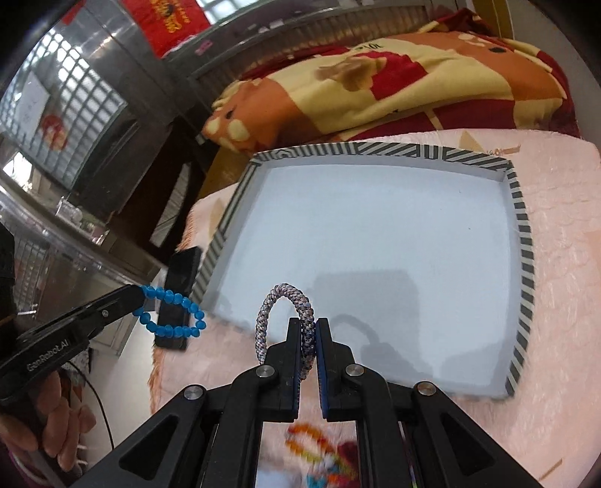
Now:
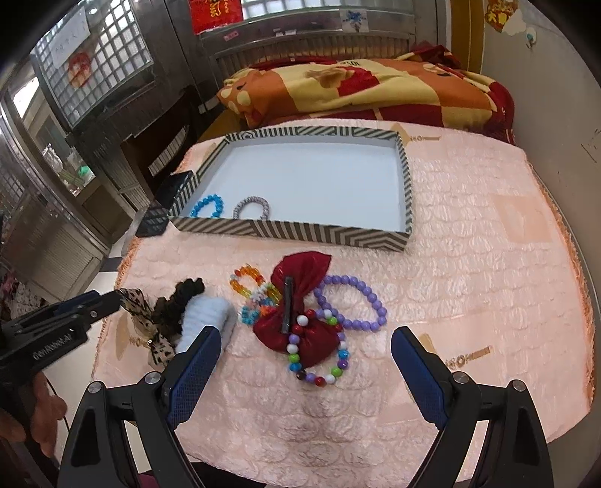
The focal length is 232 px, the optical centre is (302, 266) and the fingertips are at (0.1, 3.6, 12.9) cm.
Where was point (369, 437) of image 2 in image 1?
out of view
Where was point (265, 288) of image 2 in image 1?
[332, 459]
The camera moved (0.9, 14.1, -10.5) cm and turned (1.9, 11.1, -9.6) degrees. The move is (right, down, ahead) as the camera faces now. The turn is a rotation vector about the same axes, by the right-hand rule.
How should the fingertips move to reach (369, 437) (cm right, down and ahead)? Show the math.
Match in image 1: out of view, so can't triangulate
Estimated depth ≈ 16.1 cm
Right of the camera ≈ 6.0 cm
Down from the camera ≈ 15.4 cm
Offset = (right, down, depth) - fingertips = (6.0, 15.4, 16.1) - (0.1, 3.6, 12.9) = (5.9, 11.8, 3.2) cm
Between the fingers? no
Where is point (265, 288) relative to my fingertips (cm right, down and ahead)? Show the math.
Match in image 1: (332, 459)
Lens distortion: too large to triangulate
Estimated depth ≈ 23.6 cm
Right of the camera = (x - centre x) · depth / focal length = (265 - 302) · 23.6 / 232 = -3.8 cm
Down from the camera = (y - centre y) · depth / focal length = (288 - 266) · 23.6 / 232 = 2.2 cm
Offset = (right, down, depth) - fingertips = (-3.8, 2.2, 23.6) - (0.1, 3.6, 12.9) = (-3.9, -1.4, 10.7) cm
Between the fingers? no
